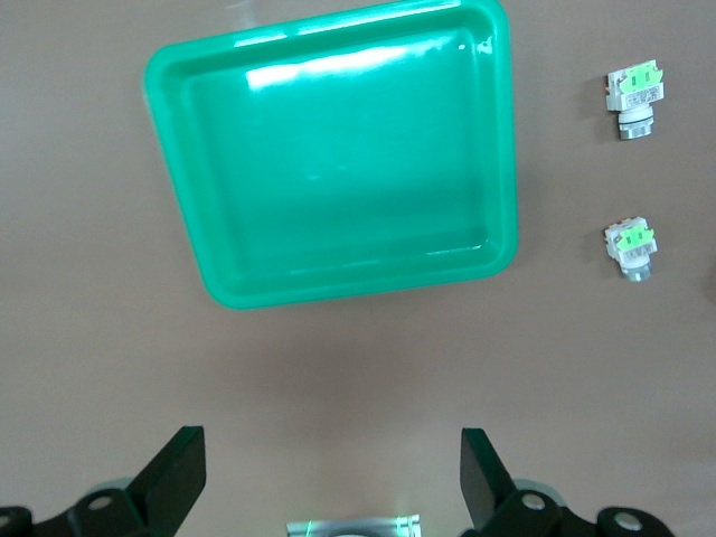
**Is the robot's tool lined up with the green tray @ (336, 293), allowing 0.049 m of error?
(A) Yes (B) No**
(A)

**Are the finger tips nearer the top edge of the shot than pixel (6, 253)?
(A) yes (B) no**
(B)

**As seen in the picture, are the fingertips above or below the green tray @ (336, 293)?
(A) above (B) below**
(B)

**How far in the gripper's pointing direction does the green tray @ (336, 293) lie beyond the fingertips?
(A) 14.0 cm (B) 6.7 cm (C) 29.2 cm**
(C)

